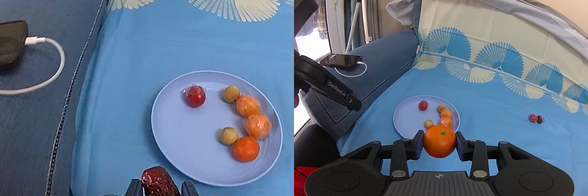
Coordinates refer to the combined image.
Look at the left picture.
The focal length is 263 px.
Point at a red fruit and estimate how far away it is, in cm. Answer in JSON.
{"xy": [195, 95], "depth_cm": 40.0}
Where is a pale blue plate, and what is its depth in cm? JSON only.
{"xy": [174, 134], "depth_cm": 37.8}
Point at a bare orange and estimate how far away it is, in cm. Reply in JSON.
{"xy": [246, 148], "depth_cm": 35.1}
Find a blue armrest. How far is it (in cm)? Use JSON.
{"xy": [29, 80], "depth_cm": 25.7}
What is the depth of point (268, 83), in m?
0.457
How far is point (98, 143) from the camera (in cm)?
36.2
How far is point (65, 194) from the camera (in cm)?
29.6
